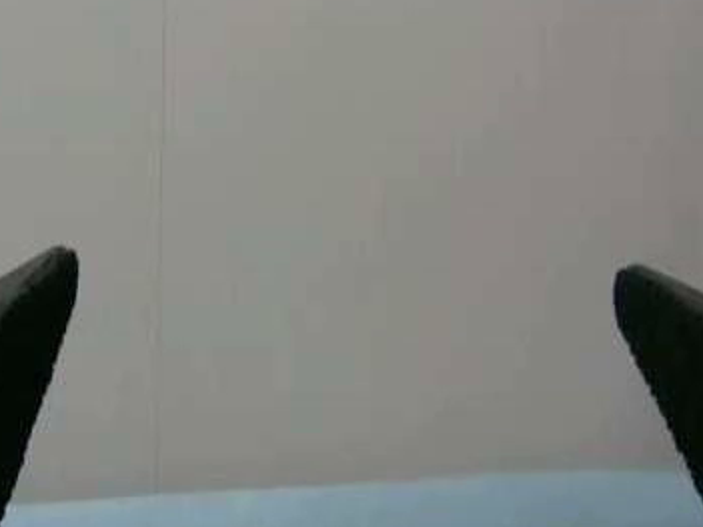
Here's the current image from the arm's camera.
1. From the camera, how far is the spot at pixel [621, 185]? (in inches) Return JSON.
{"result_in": 31.9}
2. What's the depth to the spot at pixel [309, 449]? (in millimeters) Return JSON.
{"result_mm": 706}
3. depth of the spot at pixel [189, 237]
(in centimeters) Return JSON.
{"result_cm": 64.1}
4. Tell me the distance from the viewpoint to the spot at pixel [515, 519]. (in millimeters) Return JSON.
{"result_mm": 631}
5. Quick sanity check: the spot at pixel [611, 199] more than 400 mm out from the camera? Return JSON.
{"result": true}
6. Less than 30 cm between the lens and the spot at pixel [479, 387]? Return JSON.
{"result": false}
